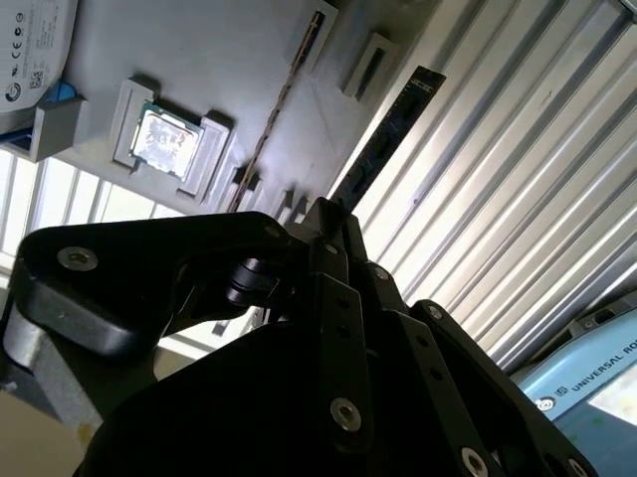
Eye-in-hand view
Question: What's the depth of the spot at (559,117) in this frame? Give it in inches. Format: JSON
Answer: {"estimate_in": 9.7}

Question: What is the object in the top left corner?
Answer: A labelled hard drive

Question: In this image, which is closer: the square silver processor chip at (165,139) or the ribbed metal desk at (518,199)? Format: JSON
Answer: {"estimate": "square silver processor chip"}

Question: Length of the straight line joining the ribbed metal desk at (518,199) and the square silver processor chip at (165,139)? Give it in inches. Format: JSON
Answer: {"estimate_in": 9.3}

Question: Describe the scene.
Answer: A black robot gripper reaches in from the bottom of the picture, holding a dark, thin circuit stick that looks like a memory module. Beyond it is a grey tray with slots holding several computer parts, resting on a ribbed metal surface. A light blue device with a screen is partly visible at the right edge.

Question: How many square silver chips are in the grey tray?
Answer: There is one square silver chip in the tray.

